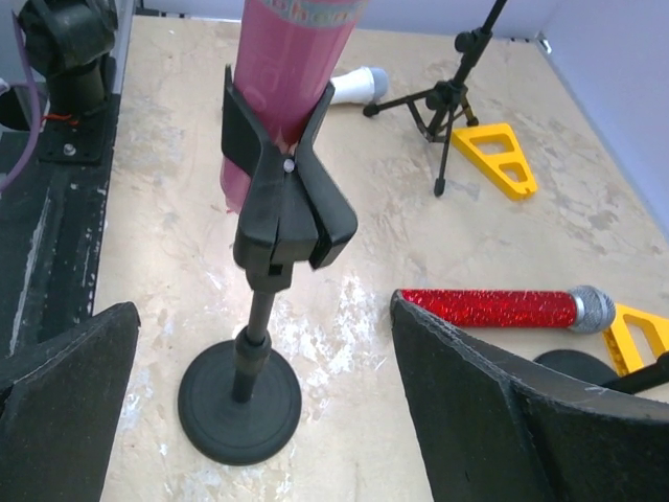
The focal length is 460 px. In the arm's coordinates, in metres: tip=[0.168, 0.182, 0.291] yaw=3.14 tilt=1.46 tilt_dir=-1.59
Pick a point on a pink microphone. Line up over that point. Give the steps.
Pink microphone: pixel (294, 30)
Spot straight below the gripper: (224, 491)
Offset right in the image ≈ 0.001 m
Offset up in the image ≈ 0.061 m
Image right, in the arm's axes = (cos(yaw), sin(yaw)) = (cos(3.14), sin(3.14)) = (-1.000, 0.002)
Image up, in the arm's axes = (-sin(yaw), cos(yaw)) = (-0.002, -1.000)
Move = offset right * image right + offset up * image up = 0.001 * (-1.000, 0.002) + 0.061 * (-0.002, -1.000) = (-0.001, -0.061) m
Target = tip + move = (0.168, 0.182) + (-0.001, -0.061) = (0.167, 0.121) m
Length of the move = sqrt((-0.001)^2 + (-0.061)^2) = 0.061 m
Lined up already (within 0.02 m)? 0.061 >= 0.02, so no
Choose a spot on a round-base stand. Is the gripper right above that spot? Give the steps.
Round-base stand: pixel (238, 433)
Spot straight below the gripper: (224, 491)
Offset right in the image ≈ 0.009 m
Offset up in the image ≈ 0.043 m
Image right, in the arm's axes = (cos(yaw), sin(yaw)) = (cos(3.14), sin(3.14)) = (-1.000, 0.002)
Image up, in the arm's axes = (-sin(yaw), cos(yaw)) = (-0.002, -1.000)
Move = offset right * image right + offset up * image up = 0.009 * (-1.000, 0.002) + 0.043 * (-0.002, -1.000) = (-0.009, -0.043) m
Target = tip + move = (0.168, 0.182) + (-0.009, -0.043) = (0.159, 0.139) m
Length of the move = sqrt((-0.009)^2 + (-0.043)^2) = 0.044 m
Lined up (within 0.02 m)? 0.044 >= 0.02, so no
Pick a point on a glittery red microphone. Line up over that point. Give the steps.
Glittery red microphone: pixel (577, 309)
Spot straight below the gripper: (224, 491)
Offset right in the image ≈ 0.348 m
Offset up in the image ≈ 0.162 m
Image right, in the arm's axes = (cos(yaw), sin(yaw)) = (cos(3.14), sin(3.14)) = (-1.000, 0.002)
Image up, in the arm's axes = (-sin(yaw), cos(yaw)) = (-0.002, -1.000)
Move = offset right * image right + offset up * image up = 0.348 * (-1.000, 0.002) + 0.162 * (-0.002, -1.000) = (-0.348, -0.161) m
Target = tip + move = (0.168, 0.182) + (-0.348, -0.161) = (-0.180, 0.021) m
Length of the move = sqrt((-0.348)^2 + (-0.161)^2) = 0.383 m
Lined up already (within 0.02 m)? 0.383 >= 0.02, so no
